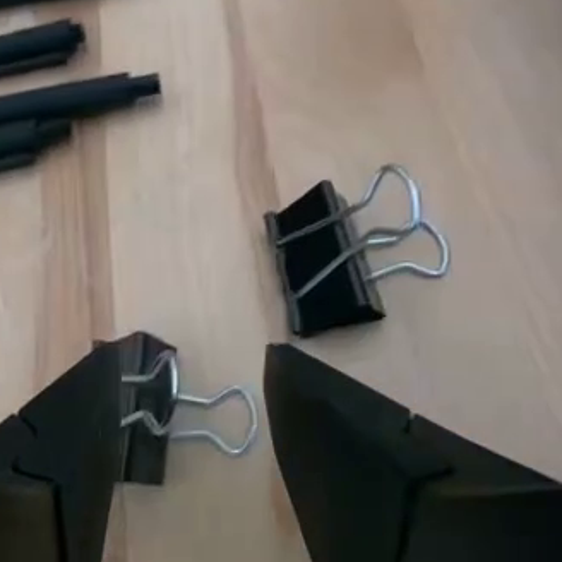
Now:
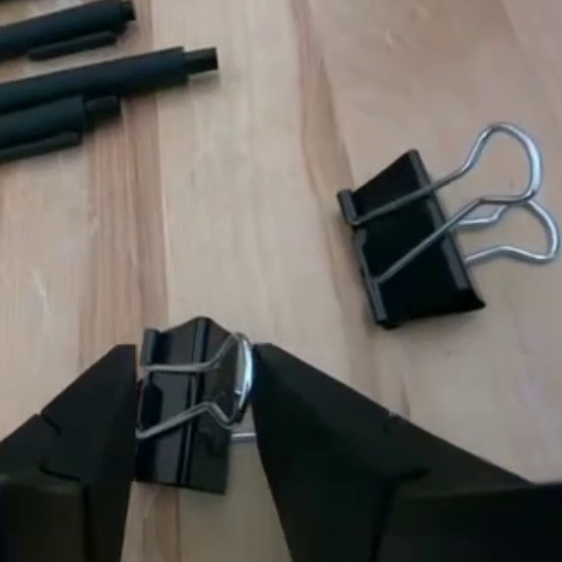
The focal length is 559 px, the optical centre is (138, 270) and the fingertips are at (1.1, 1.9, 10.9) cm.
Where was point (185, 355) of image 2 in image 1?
[126, 367]
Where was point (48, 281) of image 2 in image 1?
[6, 294]
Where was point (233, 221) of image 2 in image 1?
[173, 239]
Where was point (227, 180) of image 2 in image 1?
[167, 200]
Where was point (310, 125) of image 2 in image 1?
[243, 148]
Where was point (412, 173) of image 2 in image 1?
[324, 201]
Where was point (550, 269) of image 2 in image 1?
[442, 282]
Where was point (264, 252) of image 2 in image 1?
[200, 268]
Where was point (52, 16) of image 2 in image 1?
[5, 37]
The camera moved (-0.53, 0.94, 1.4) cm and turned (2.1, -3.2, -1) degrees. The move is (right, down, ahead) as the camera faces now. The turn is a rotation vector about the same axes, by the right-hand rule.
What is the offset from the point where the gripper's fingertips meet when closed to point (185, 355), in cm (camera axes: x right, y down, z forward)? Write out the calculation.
Same point in image 1: (126, 367)
Lens distortion: small
Corrected for the turn = (126, 367) rotated by (-2.1, 3.2, 1) degrees = (155, 388)
Parallax in y = 388 − 355 = 33 px
Pixels from centre = 388 − 270 = 118 px
Depth = (focal length × move down − pixels from centre × move ahead) / parallax = (559 × 0.94 − 118 × 1.4) / 33 = (525.46 − 165.2) / 33 = 360.26 / 33 = 10.9 cm
Right of the camera = (x − centre x) × depth / focal length = (185 − 138) × 10.9 / 559 = 0.9 cm
Down from the camera = (y − centre y) × depth / focal length = (355 − 270) × 10.9 / 559 = 1.7 cm
From the fingertips = (right, down, depth) − fingertips = (0.9, 1.7, 10.9) − (1.1, 1.9, 10.9) = (-0.2, -0.2, 0.0) cm
Would the fingertips close on that exact spot? yes
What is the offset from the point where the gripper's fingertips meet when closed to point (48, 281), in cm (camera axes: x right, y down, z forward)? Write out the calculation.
Same point in image 1: (6, 294)
Lens distortion: small
Corrected for the turn = (6, 294) rotated by (-2.1, 3.2, 1) degrees = (38, 312)
Parallax in y = 312 − 281 = 31 px
Pixels from centre = 312 − 270 = 42 px
Depth = (focal length × move down − pixels from centre × move ahead) / parallax = (559 × 0.94 − 42 × 1.4) / 31 = (525.46 − 58.8) / 31 = 466.66 / 31 = 15.1 cm
Right of the camera = (x − centre x) × depth / focal length = (48 − 138) × 15.1 / 559 = -2.4 cm
Down from the camera = (y − centre y) × depth / focal length = (281 − 270) × 15.1 / 559 = 0.3 cm
From the fingertips = (right, down, depth) − fingertips = (-2.4, 0.3, 15.1) − (1.1, 1.9, 10.9) = (-3.5, -1.6, 4.2) cm
Would the fingertips close on that exact spot? no
